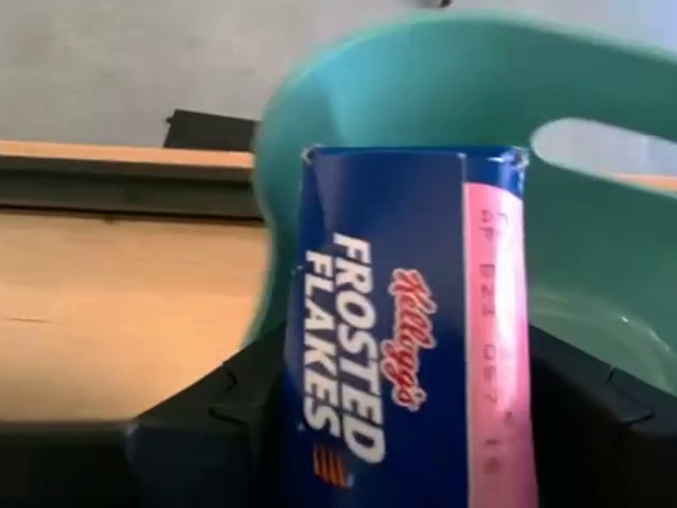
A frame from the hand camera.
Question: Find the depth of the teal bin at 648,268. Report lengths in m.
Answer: 0.151

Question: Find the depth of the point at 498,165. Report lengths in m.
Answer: 0.068

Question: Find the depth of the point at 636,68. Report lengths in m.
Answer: 0.095

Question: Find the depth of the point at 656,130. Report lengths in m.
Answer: 0.107

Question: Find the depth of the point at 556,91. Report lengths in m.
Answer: 0.105

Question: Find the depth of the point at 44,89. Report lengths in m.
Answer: 1.202

